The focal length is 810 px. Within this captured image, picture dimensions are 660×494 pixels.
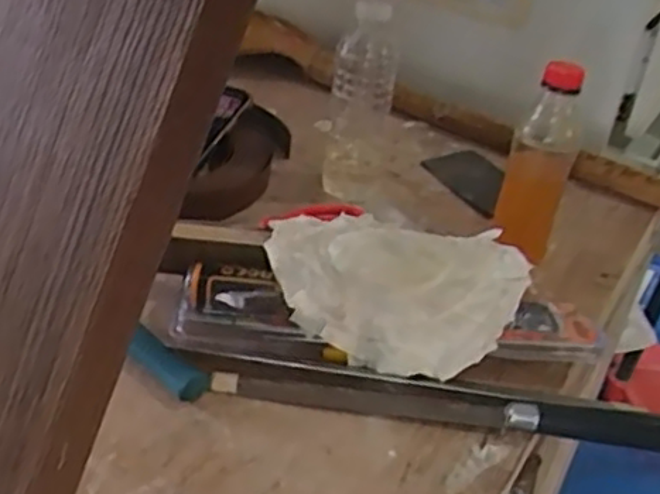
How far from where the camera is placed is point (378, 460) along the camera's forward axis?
0.51 meters

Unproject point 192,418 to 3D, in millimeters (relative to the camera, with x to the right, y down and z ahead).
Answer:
(-89, 111, 526)

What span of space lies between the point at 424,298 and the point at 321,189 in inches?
9.09

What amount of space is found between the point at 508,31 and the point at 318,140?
26.9 cm

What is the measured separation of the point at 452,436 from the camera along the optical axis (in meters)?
0.54

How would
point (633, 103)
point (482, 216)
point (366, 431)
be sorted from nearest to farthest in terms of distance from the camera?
1. point (366, 431)
2. point (482, 216)
3. point (633, 103)

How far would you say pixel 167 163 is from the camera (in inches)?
8.43

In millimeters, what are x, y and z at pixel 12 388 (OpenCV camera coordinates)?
(-93, 41, 237)

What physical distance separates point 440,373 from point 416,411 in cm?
3.3

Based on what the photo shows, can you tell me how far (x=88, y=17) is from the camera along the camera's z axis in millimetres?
236

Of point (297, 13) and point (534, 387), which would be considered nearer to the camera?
point (534, 387)

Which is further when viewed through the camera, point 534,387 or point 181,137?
point 534,387

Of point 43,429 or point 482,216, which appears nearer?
point 43,429

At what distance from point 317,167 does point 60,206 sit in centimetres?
58.0

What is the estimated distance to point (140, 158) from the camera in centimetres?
22.0

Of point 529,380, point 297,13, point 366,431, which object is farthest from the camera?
point 297,13

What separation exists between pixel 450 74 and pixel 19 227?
830mm

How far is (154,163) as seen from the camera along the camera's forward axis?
216mm

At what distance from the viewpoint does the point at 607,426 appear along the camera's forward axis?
0.54 meters

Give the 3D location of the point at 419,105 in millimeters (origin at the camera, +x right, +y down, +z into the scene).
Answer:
(97, -155, 889)

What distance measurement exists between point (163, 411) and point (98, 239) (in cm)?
32.8

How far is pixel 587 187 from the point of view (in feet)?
2.73

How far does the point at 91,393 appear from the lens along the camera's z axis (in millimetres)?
230
